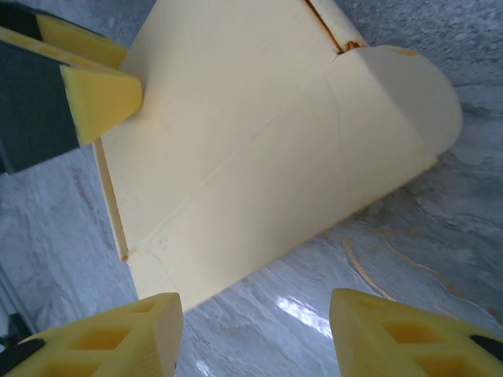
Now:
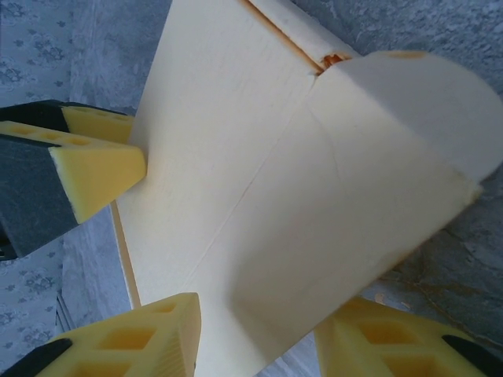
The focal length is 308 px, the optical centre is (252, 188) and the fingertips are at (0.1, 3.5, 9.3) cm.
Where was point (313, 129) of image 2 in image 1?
[326, 96]
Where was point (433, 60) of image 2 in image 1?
[421, 59]
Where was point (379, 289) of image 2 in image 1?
[347, 235]
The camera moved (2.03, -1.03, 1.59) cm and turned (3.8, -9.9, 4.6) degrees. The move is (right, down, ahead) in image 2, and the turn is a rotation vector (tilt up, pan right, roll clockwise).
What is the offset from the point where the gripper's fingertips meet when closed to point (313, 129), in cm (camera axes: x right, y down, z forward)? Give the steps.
In image 1: (326, 96)
Lens distortion: small
Without the rotation = (326, 96) rotated by (-3.8, 9.9, -4.6) degrees = (376, 105)
Disparity in x = 376 − 313 = 63 px
Pixels from centre = 376 − 252 = 124 px
Depth = (focal length × move right − pixels from centre × move ahead) ÷ disparity = (308 × 2.03 − 124 × 1.59) ÷ 63 = (625.24 − 197.16) ÷ 63 = 428.08 ÷ 63 = 6.8 cm
Right of the camera = (x − centre x) × depth ÷ focal length = (313 − 252) × 6.8 ÷ 308 = 1.3 cm
Down from the camera = (y − centre y) × depth ÷ focal length = (129 − 188) × 6.8 ÷ 308 = -1.3 cm
From the fingertips = (right, down, depth) − fingertips = (1.3, -1.3, 6.8) − (0.1, 3.5, 9.3) = (1.2, -4.8, -2.5) cm
Between the fingers? no
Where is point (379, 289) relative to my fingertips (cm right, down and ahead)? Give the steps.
In image 1: (347, 235)
Lens distortion: small
Without the rotation = (347, 235) rotated by (-3.8, 9.9, -4.6) degrees = (416, 250)
Disparity in y = 250 − 289 = -39 px
Pixels from centre = 250 − 188 = 62 px
Depth = (focal length × move down − pixels from centre × move ahead) ÷ disparity = (308 × (-1.03) − 62 × 1.59) ÷ (-39) = (-317.24 − 98.58) ÷ (-39) = -415.82 ÷ (-39) = 10.7 cm
Right of the camera = (x − centre x) × depth ÷ focal length = (379 − 252) × 10.7 ÷ 308 = 4.4 cm
Down from the camera = (y − centre y) × depth ÷ focal length = (289 − 188) × 10.7 ÷ 308 = 3.5 cm
From the fingertips = (right, down, depth) − fingertips = (4.4, 3.5, 10.7) − (0.1, 3.5, 9.3) = (4.3, 0.0, 1.4) cm
Between the fingers? maybe
